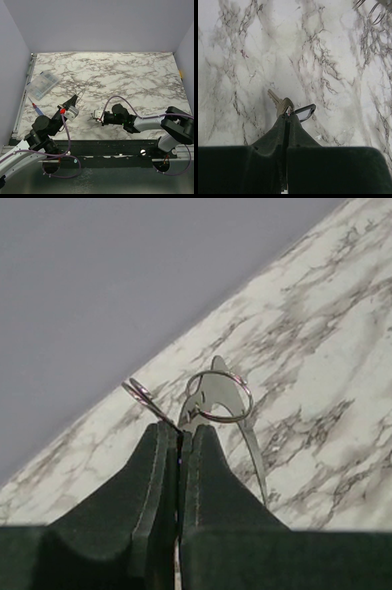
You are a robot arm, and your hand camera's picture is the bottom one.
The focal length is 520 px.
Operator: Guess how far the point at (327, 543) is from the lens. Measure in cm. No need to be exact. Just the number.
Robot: 3
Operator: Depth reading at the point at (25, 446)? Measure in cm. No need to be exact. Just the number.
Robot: 76
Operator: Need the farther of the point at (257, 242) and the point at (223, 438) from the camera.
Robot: point at (257, 242)
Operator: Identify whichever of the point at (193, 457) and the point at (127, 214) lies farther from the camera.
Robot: point at (127, 214)
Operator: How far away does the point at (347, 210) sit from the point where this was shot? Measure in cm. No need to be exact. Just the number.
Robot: 80
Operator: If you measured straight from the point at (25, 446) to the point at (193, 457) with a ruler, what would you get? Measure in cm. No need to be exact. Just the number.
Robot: 70
